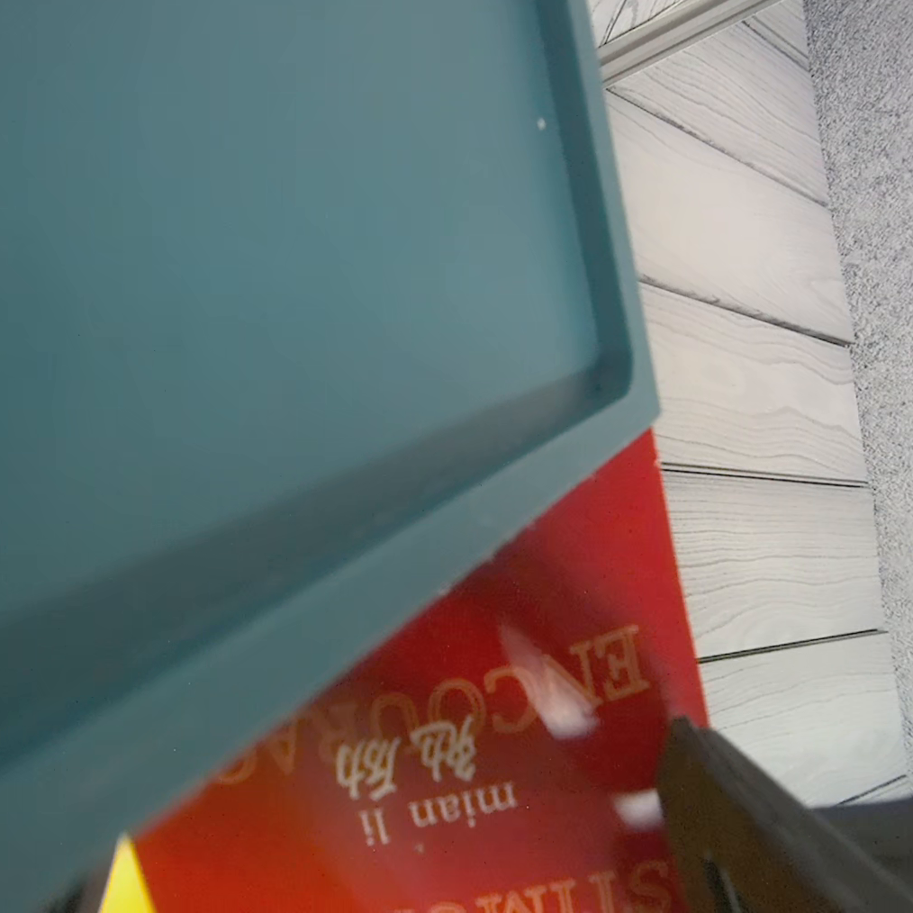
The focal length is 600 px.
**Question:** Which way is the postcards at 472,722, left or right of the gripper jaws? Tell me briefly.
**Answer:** From what I can see, right.

